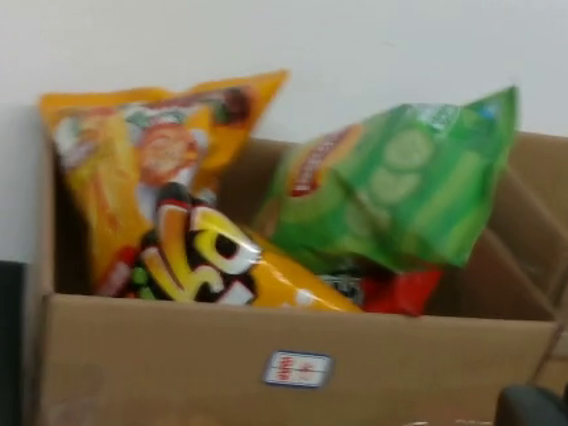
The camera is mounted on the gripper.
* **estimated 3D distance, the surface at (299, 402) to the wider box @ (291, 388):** 0.6 inches
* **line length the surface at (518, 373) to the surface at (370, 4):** 11.2 inches
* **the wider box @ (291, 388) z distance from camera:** 18.0 inches
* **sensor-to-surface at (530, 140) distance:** 26.3 inches
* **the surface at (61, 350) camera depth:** 16.0 inches
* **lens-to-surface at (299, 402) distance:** 18.4 inches
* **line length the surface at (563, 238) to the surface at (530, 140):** 6.4 inches
